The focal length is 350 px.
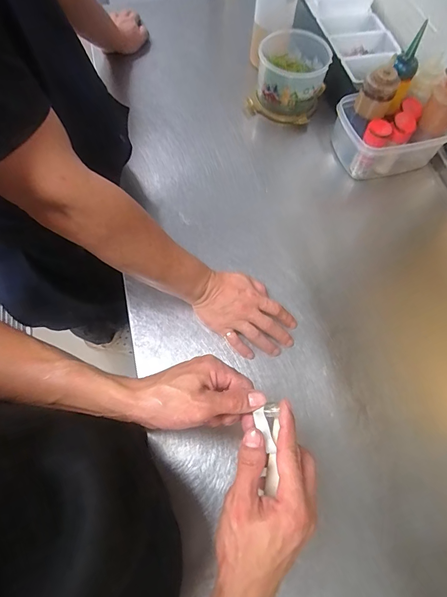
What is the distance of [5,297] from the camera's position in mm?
639

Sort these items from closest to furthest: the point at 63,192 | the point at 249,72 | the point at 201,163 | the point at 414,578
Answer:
1. the point at 63,192
2. the point at 414,578
3. the point at 201,163
4. the point at 249,72

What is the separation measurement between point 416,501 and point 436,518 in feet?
0.102

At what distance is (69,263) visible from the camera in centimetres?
63.0

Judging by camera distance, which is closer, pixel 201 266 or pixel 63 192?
pixel 63 192

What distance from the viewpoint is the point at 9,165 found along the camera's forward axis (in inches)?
12.05

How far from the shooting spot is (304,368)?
54.4cm

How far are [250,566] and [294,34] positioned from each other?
88.9 cm

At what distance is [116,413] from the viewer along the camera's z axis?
32.3cm

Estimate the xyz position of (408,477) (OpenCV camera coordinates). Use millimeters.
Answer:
(257, 248, 484)

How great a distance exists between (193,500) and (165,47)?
3.293 ft

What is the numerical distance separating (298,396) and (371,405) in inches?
4.33

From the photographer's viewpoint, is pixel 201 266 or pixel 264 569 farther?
pixel 201 266

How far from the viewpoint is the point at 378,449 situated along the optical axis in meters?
0.498

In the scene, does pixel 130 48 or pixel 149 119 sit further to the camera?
pixel 130 48

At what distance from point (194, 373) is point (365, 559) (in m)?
0.338

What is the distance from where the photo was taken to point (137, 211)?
16.24 inches

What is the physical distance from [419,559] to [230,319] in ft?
1.271

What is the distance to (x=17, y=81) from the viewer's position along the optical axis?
0.982 ft

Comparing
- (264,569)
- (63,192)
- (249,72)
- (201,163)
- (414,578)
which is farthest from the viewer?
(249,72)

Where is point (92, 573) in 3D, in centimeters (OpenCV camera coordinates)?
(-8.5, 17.8, 22.6)

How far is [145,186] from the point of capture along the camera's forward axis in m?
0.672

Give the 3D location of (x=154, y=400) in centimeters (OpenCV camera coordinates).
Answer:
(-6.3, 9.4, 32.1)
